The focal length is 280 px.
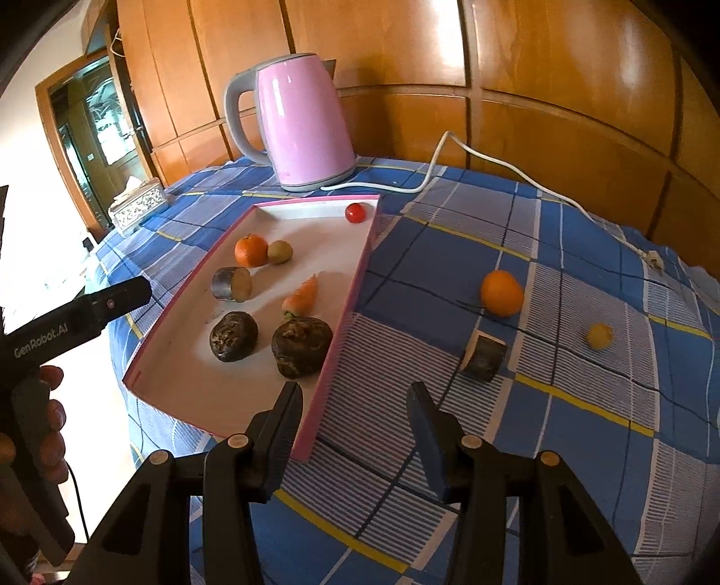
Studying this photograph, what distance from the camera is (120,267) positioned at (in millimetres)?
416

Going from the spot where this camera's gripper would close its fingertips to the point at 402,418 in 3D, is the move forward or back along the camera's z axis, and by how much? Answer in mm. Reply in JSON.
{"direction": "forward", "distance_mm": 44}

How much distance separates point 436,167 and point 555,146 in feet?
0.742

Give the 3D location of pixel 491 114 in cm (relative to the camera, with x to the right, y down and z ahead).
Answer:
(23.4, -33.9, 33.6)

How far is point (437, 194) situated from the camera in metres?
0.370

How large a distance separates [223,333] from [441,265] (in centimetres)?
21.5

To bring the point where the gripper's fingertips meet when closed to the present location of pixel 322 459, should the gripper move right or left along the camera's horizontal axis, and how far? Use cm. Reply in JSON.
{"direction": "left", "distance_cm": 2.1}

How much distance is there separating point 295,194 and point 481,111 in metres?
0.360

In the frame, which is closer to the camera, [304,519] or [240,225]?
[304,519]

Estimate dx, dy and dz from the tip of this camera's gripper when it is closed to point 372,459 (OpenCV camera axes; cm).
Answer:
(1.1, 5.4, 2.6)

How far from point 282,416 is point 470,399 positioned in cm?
14.0

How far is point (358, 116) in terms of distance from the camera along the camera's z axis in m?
0.472

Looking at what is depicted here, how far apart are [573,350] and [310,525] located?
24.5cm

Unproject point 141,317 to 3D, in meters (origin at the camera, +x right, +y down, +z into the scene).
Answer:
(-0.275, 0.004, 0.282)

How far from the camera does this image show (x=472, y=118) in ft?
1.189

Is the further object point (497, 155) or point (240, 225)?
point (497, 155)

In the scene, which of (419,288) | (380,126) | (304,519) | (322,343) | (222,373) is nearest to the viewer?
(304,519)

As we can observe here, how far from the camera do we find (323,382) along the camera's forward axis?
0.560ft

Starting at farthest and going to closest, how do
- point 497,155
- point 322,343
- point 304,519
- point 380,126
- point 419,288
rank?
point 380,126 → point 497,155 → point 419,288 → point 322,343 → point 304,519

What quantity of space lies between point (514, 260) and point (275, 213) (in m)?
0.316

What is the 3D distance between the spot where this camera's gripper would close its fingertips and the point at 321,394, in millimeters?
49

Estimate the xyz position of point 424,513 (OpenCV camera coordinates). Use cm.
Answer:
(4.1, 11.6, 12.7)

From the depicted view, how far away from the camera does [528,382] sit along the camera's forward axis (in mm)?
176

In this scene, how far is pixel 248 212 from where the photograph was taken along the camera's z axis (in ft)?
1.157

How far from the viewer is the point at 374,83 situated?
0.396 meters

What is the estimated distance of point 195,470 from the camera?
6.3 cm
